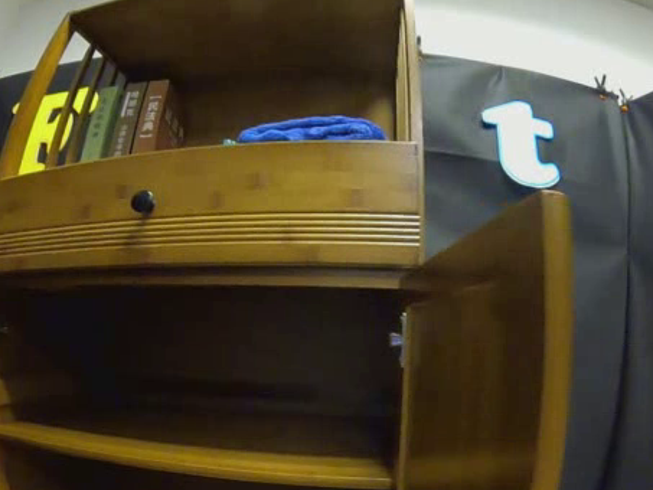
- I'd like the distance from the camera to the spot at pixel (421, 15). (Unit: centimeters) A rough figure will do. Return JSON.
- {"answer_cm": 124}
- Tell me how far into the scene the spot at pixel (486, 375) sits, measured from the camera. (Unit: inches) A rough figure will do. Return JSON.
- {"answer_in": 8}
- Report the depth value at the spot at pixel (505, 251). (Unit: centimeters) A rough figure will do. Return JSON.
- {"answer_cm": 20}
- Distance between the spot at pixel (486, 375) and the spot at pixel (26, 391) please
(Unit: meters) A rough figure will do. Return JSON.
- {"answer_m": 0.68}
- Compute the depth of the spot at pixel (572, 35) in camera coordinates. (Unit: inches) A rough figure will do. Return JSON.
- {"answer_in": 48}
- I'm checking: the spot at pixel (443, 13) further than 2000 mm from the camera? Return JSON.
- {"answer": false}
